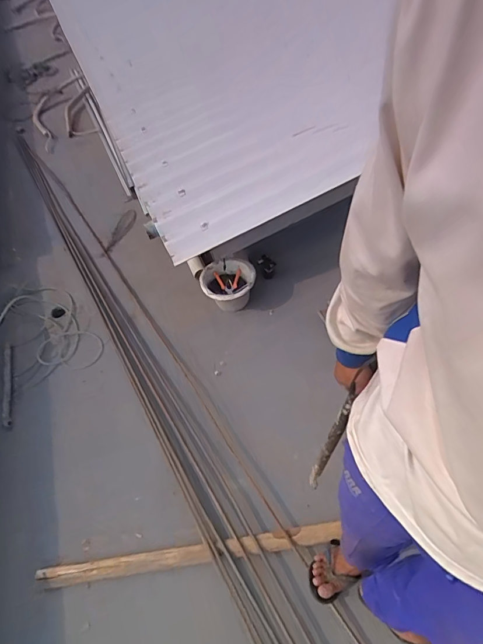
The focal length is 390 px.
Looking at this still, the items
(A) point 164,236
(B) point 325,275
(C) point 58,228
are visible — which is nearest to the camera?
(A) point 164,236

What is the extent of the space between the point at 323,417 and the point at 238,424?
1.026 feet

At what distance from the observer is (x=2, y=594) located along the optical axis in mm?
1107

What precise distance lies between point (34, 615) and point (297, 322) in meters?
1.319

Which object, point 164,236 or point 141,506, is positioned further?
point 164,236

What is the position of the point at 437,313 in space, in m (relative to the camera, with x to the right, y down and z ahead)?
(0.142, -0.006, 0.284)

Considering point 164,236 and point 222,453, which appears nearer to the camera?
point 222,453

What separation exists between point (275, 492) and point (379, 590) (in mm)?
453

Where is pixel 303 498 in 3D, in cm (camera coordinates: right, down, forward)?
(20.5, 58.3, 129.5)

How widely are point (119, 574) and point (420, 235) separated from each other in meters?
1.284

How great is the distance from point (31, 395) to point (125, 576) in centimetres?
79.7

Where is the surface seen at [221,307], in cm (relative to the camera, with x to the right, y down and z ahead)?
(-8.8, -6.4, 176.1)

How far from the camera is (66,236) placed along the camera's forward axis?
232.4cm

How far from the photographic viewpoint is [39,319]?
1841mm

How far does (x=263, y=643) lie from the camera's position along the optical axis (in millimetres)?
1031

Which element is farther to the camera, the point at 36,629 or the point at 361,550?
the point at 36,629

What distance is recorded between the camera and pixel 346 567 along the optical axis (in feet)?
3.555

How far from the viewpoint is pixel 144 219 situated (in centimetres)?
240.2

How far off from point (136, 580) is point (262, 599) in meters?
0.373

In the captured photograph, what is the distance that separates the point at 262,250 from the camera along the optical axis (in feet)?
5.991

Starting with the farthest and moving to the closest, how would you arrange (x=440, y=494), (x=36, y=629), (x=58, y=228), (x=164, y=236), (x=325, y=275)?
(x=58, y=228) > (x=325, y=275) > (x=164, y=236) > (x=36, y=629) > (x=440, y=494)

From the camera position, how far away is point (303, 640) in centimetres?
102.9

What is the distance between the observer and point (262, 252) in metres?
1.842
